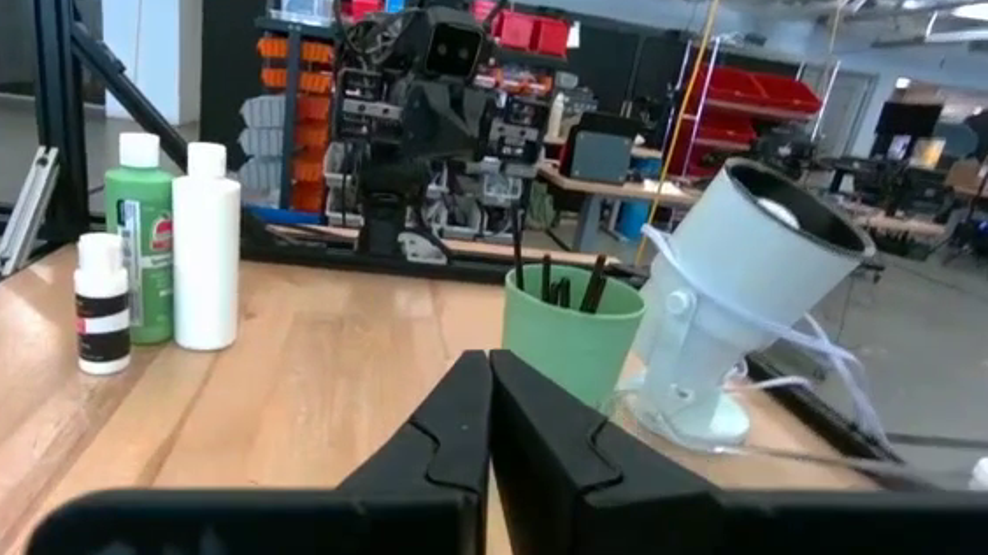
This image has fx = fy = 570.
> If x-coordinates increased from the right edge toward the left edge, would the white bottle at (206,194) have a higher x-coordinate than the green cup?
yes
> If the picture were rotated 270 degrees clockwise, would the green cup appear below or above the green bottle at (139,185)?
above
